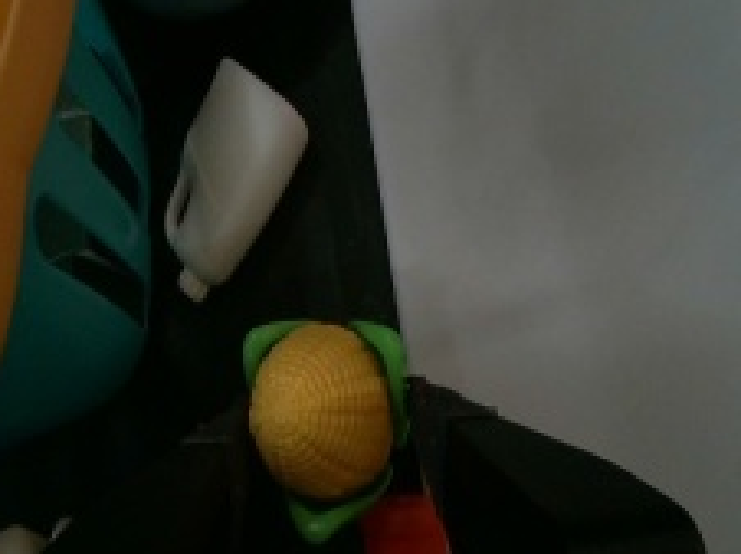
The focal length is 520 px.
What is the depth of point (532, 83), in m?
0.19
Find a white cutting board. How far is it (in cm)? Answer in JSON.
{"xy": [555, 93], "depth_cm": 18.6}
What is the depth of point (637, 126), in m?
0.18
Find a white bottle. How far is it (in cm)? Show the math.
Location: (244, 145)
Edge pixels: (180, 164), (275, 209)
Apparent span = sqrt((275 - 180)^2 + (209 - 164)^2) = 105 px
Real span: about 4.0 cm
Depth = focal length * real span / apparent span = 520 * 4.0 / 105 = 19.8 cm
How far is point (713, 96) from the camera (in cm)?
17.2
